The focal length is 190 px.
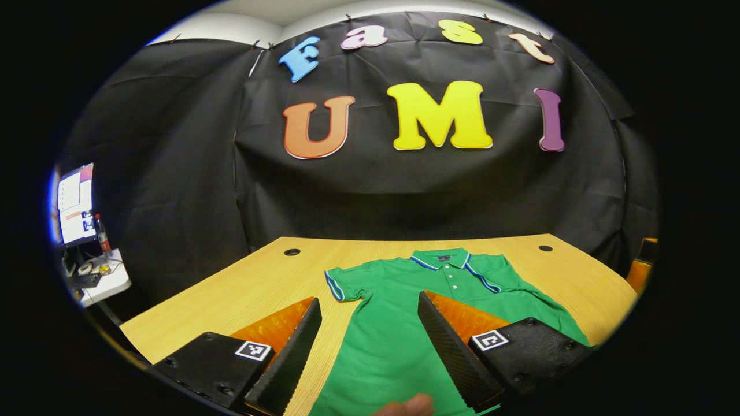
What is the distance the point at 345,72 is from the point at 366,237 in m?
0.803

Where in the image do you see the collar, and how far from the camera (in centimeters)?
[442, 259], 43.4 centimeters

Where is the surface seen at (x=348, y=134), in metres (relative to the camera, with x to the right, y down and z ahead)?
(-0.073, -0.318, 0.627)

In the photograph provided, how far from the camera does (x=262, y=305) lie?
0.285 metres

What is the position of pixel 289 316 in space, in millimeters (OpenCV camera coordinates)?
(-52, 78, 94)

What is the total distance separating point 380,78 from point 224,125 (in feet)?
2.396

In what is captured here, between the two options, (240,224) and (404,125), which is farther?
(240,224)

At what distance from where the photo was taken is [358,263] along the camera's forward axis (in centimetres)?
47.5

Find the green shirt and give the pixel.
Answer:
[399,323]

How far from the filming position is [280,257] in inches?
20.06

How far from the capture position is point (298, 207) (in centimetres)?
74.3

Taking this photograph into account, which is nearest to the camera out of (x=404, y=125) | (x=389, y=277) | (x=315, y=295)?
(x=315, y=295)

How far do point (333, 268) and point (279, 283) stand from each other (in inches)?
5.53

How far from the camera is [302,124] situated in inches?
25.49

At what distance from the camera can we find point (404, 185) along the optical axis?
2.000 feet

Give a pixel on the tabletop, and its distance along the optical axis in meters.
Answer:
(243, 289), 0.326 meters

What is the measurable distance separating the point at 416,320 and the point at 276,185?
76.0 centimetres

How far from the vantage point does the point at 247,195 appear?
0.722 metres

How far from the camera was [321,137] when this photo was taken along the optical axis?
645 mm

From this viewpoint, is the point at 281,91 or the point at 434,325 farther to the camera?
the point at 281,91
